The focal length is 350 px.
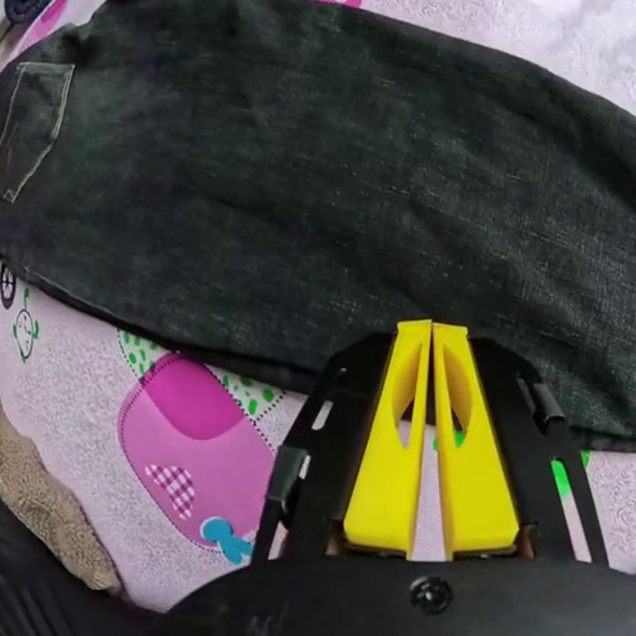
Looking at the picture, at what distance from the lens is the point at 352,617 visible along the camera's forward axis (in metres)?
0.04

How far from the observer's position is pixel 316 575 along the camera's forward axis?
0.05 m

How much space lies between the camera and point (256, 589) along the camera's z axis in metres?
0.05

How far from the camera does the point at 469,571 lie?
1.65 inches
